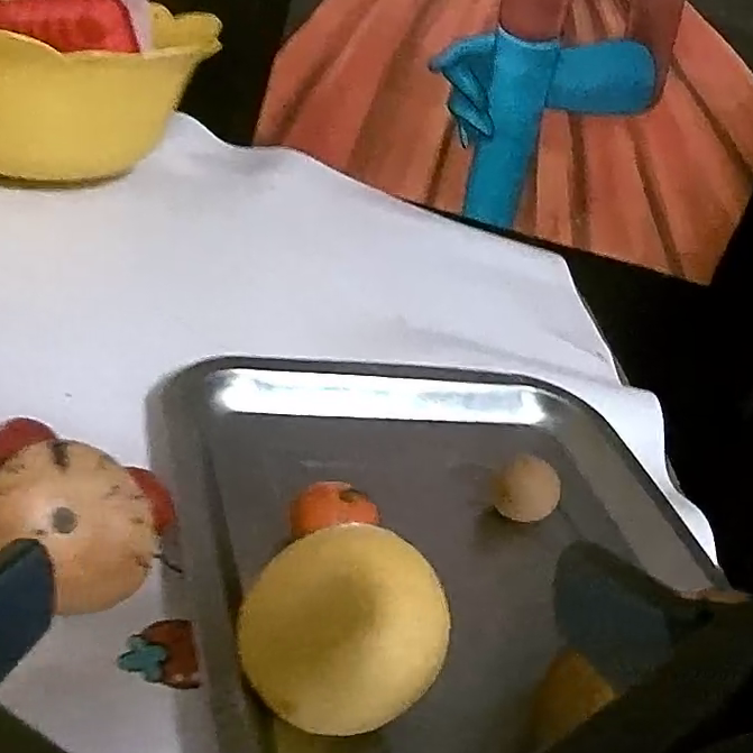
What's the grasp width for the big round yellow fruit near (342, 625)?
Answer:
I'd say 5.7 centimetres.
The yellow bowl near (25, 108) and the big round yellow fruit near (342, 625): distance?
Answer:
Close to 33.8 centimetres.
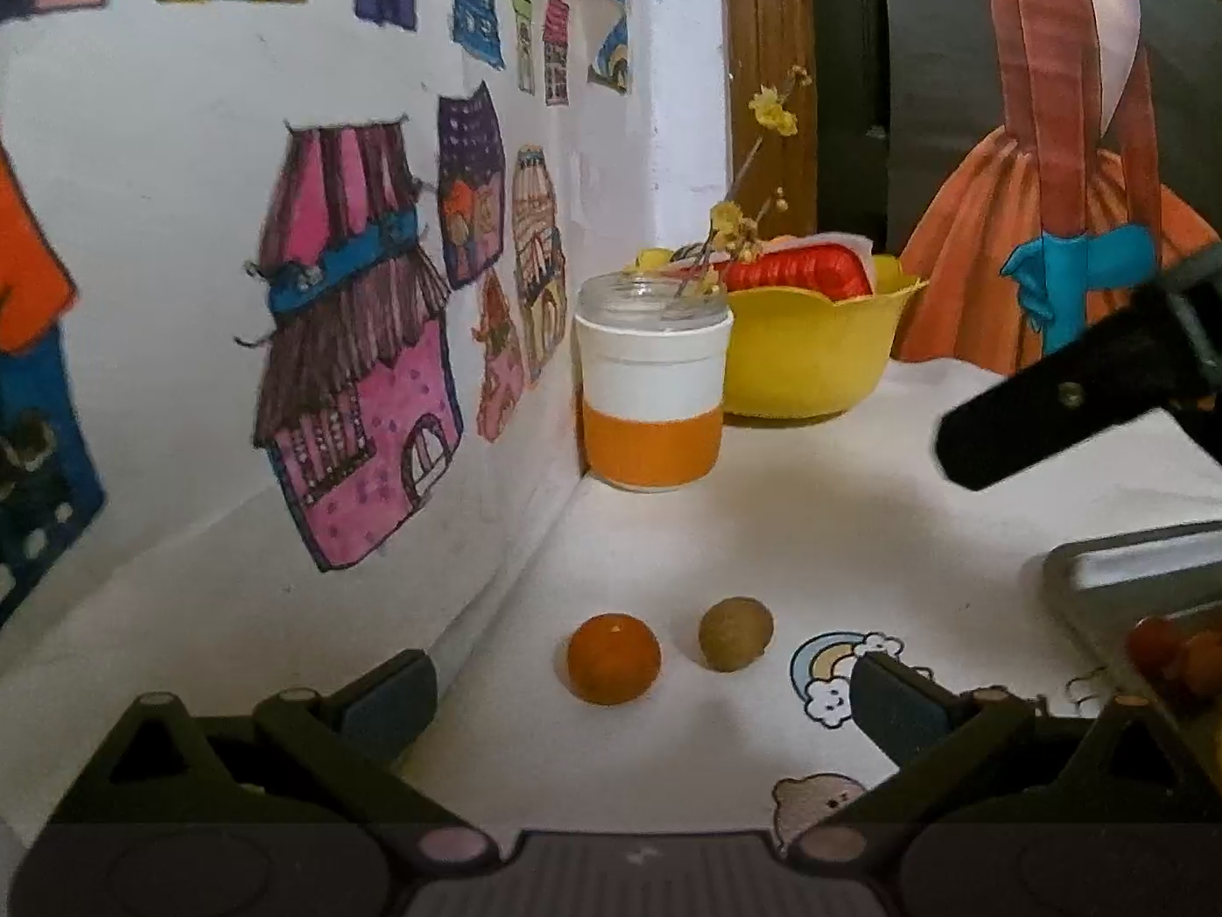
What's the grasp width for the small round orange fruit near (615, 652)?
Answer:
I'd say 3.2 centimetres.
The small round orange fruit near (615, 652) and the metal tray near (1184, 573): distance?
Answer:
Close to 30.0 centimetres.
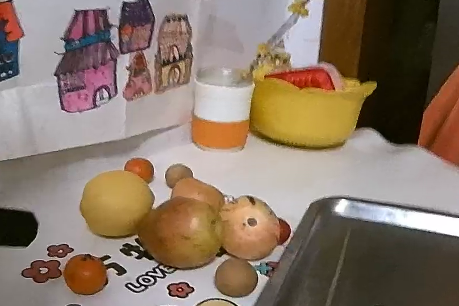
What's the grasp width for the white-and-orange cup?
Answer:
I'd say 7.5 centimetres.
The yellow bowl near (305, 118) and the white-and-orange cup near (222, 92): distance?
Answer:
Close to 12.3 centimetres.
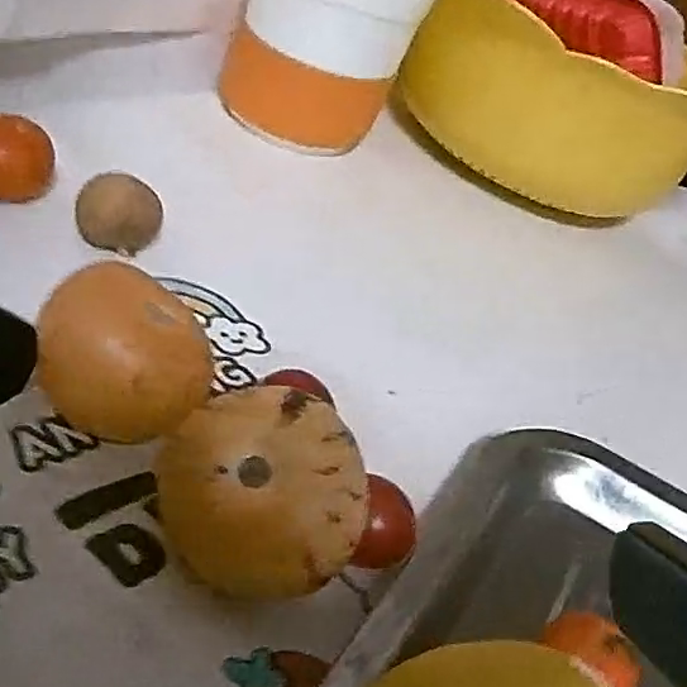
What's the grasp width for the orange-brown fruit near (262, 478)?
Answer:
I'd say 4.7 centimetres.
